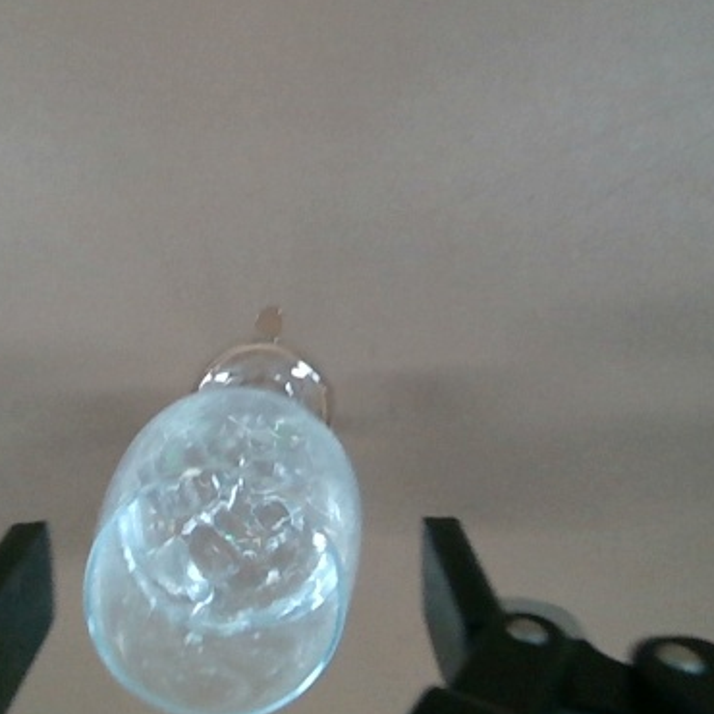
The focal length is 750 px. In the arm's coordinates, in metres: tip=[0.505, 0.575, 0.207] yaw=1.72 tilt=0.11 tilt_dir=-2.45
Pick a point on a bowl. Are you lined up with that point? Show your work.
Bowl: pixel (226, 579)
Spot straight below the gripper: (248, 502)
Offset right in the picture: about -0.005 m
Offset up in the picture: about -0.017 m
Picture right, in the arm's axes = (cos(yaw), sin(yaw)) = (cos(1.72), sin(1.72)) = (-0.149, 0.989)
Picture up, in the arm's axes = (-sin(yaw), cos(yaw)) = (-0.989, -0.149)
Move = offset right * picture right + offset up * picture up = -0.005 * (-0.149, 0.989) + (-0.017) * (-0.989, -0.149) = (0.018, -0.002) m
Goal = tip + move = (0.505, 0.575) + (0.018, -0.002) = (0.523, 0.573) m
Distance to move = sqrt(0.018^2 + (-0.002)^2) = 0.018 m
Lined up (within 0.02 m)? 0.018 < 0.02, so yes
